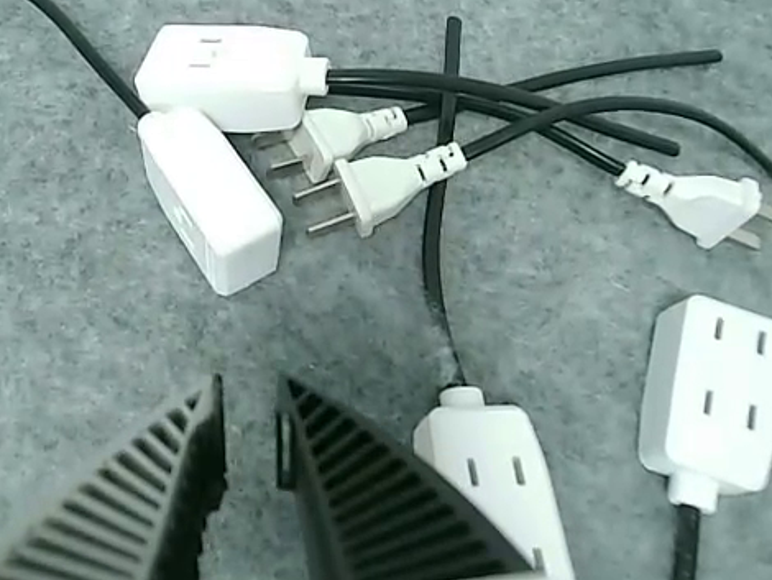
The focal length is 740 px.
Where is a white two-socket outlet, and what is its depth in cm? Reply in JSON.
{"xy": [713, 406], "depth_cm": 19.7}
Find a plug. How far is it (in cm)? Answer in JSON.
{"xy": [708, 206], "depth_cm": 22.8}
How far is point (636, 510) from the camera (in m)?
0.202
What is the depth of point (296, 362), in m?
0.209
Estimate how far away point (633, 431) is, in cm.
21.1
